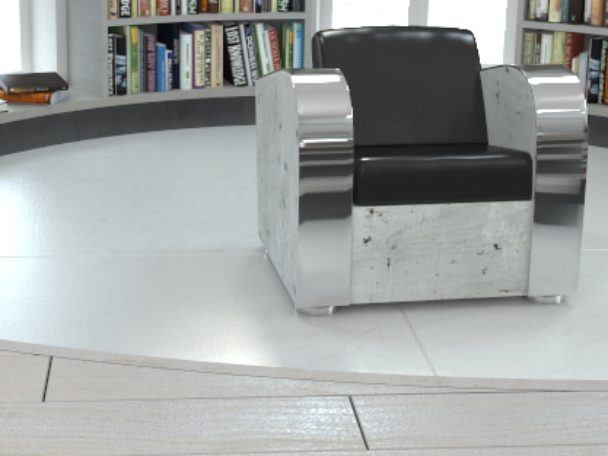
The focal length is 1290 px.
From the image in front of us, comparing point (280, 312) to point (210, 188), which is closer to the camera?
point (280, 312)

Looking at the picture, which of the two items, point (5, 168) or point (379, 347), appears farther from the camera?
point (5, 168)

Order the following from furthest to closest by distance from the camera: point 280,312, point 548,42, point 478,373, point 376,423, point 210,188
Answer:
1. point 548,42
2. point 210,188
3. point 280,312
4. point 478,373
5. point 376,423

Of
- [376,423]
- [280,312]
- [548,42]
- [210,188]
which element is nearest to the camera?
[376,423]

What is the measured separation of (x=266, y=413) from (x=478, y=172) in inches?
88.2

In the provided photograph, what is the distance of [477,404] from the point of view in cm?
147

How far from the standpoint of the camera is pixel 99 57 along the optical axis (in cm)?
545

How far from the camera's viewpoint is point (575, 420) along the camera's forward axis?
1441 mm

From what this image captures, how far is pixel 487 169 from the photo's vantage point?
359 cm

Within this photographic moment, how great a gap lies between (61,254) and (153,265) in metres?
0.31

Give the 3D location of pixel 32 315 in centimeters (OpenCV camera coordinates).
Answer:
(-75, 24, 356)

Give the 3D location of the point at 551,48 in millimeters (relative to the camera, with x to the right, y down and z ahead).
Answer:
(1077, -781, 5626)

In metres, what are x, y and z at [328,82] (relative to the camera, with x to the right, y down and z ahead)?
(0.07, -0.40, 3.51)

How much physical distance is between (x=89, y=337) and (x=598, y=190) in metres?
2.29

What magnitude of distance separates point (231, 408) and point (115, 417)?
0.42 ft

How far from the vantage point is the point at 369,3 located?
30.4m

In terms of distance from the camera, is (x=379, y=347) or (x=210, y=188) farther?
(x=210, y=188)

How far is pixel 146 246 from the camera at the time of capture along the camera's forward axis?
4145 millimetres

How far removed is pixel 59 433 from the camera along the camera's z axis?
54.1 inches

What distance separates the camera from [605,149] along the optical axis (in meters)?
5.54

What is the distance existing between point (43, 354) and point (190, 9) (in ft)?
13.8

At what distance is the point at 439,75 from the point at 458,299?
711 mm

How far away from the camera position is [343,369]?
327 cm
